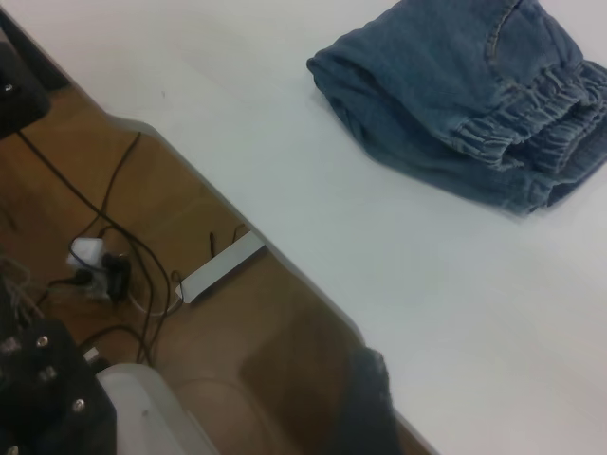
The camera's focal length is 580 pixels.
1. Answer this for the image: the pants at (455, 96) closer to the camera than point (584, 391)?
No.
